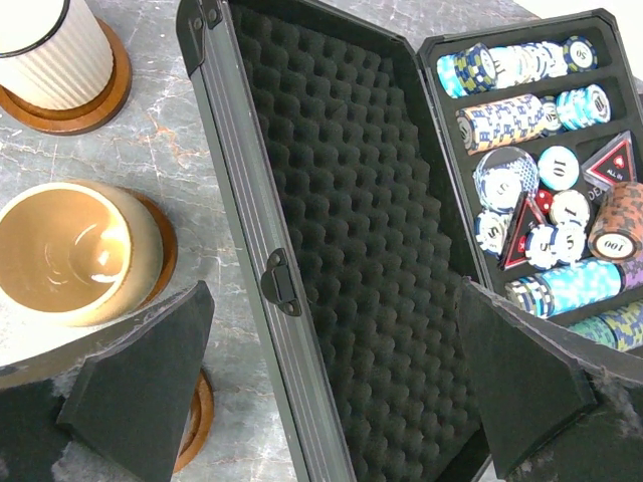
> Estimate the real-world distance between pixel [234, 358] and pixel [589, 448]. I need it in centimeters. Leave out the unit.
33.7
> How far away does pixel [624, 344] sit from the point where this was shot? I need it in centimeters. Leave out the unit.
36.3
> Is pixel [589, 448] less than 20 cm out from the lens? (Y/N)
Y.
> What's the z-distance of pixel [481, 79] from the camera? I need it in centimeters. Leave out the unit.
36.7
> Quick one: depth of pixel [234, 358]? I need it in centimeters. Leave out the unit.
37.8
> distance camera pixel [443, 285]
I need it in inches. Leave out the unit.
13.7
